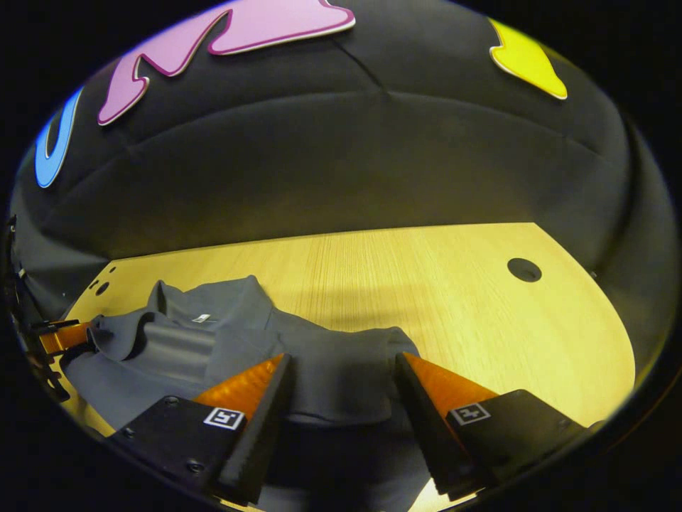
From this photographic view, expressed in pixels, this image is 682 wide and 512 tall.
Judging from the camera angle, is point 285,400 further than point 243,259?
No

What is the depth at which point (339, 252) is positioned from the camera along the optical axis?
32.3cm

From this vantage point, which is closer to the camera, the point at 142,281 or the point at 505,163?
the point at 505,163

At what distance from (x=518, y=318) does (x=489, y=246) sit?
14.5 cm

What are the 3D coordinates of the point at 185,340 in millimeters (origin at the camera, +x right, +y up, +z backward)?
(-153, -94, -173)

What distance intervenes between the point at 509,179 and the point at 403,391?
1.143ft

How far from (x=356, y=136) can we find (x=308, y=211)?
14.0cm

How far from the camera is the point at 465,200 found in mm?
301

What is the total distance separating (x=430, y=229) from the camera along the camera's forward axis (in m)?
0.346

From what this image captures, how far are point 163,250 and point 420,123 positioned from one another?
0.525m

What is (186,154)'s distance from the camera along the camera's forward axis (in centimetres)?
21.7

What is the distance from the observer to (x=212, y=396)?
0.074 metres

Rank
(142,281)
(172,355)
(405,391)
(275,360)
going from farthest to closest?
(142,281) → (172,355) → (275,360) → (405,391)

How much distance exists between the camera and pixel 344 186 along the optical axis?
28.5 cm

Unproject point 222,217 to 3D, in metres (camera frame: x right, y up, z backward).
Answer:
(-0.184, 0.070, -0.318)

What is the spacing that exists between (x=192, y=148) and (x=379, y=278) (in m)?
0.303

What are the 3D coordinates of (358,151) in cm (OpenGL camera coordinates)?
(2.1, 13.8, -24.2)

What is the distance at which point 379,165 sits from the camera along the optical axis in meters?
0.258

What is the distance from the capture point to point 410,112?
19.5 centimetres

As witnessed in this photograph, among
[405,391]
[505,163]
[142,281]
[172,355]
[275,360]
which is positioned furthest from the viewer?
[142,281]

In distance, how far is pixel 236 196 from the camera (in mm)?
287

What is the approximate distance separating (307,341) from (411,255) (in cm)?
19.1

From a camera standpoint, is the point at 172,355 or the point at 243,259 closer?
the point at 172,355
